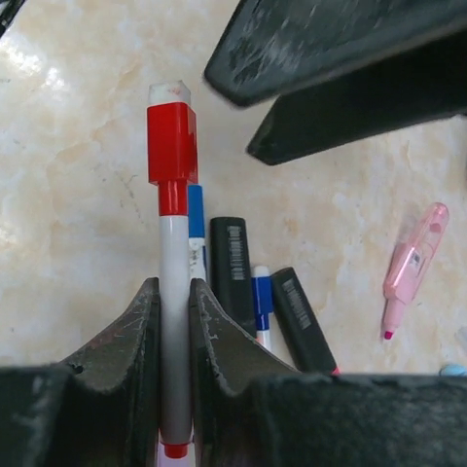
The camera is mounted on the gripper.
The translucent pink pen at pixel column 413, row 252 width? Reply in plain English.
Best guess: 2.8 centimetres.
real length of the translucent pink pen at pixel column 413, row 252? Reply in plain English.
Around 10.5 centimetres, longest side.
